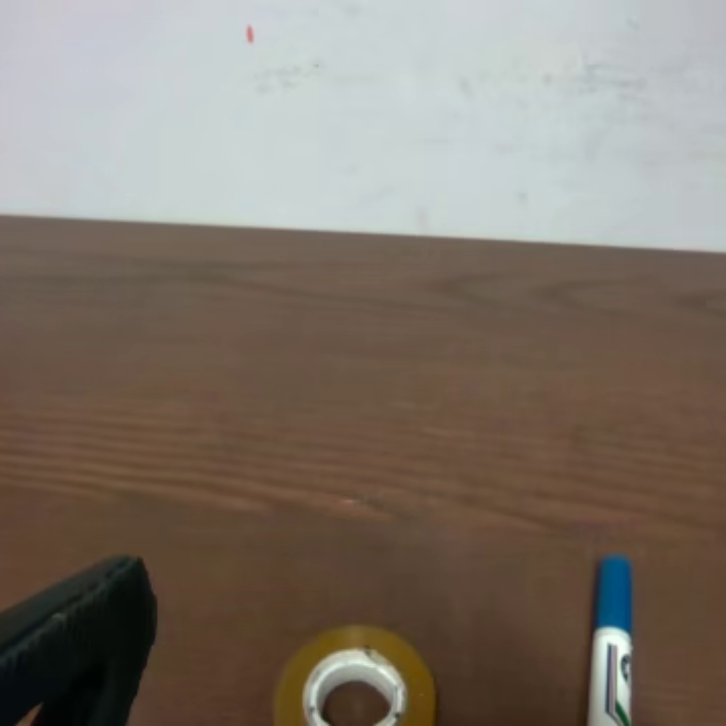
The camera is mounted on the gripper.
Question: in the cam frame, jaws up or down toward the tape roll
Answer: In the picture, down.

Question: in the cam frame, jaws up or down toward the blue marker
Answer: In the picture, down.

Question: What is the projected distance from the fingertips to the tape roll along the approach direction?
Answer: Close to 0.096 meters.

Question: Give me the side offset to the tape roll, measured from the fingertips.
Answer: Roughly 0.034 meters to the left.

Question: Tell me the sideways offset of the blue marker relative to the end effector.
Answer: My estimate is 0.061 meters to the right.

